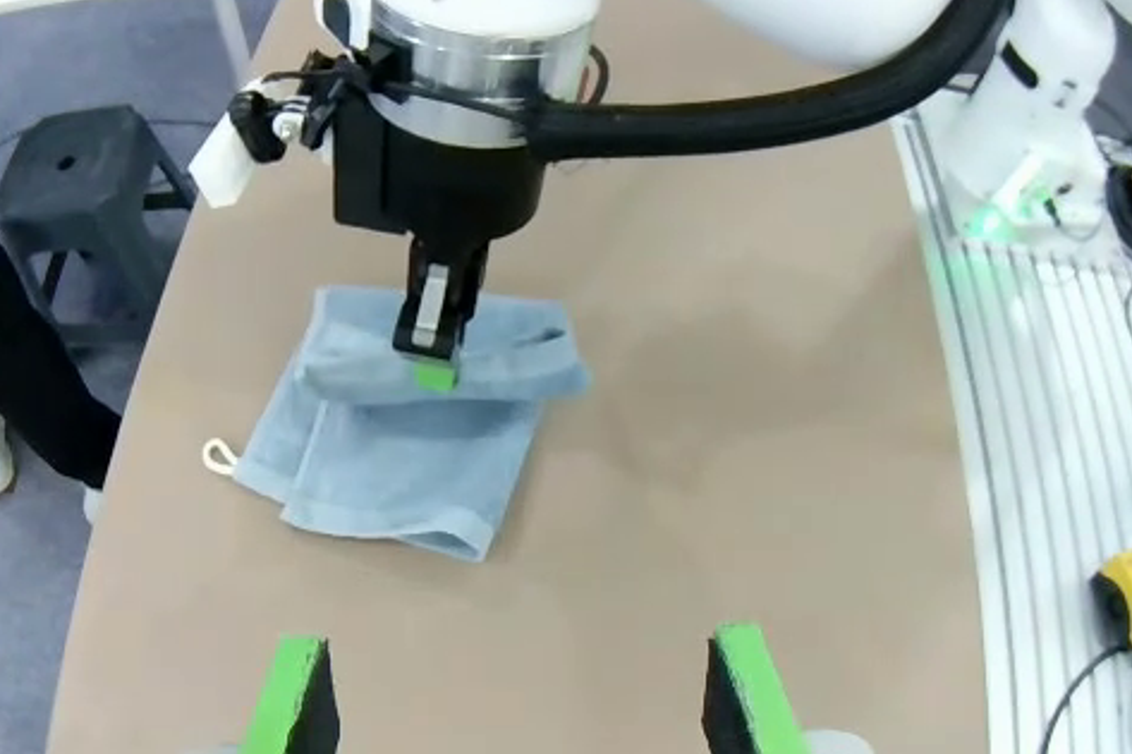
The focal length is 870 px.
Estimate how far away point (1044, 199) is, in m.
0.801
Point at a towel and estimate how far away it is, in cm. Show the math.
Location: (386, 441)
Opposite edges: (298, 353), (523, 461)
Apparent size = sqrt((523 - 298)^2 + (461 - 353)^2) = 250 px
Actual size: about 17.6 cm
Depth = focal length * actual size / apparent size = 870 * 17.6 / 250 = 61.2 cm
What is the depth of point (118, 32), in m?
2.127
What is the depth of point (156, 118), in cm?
194.7
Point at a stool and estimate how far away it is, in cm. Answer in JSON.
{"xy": [82, 168], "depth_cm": 133.1}
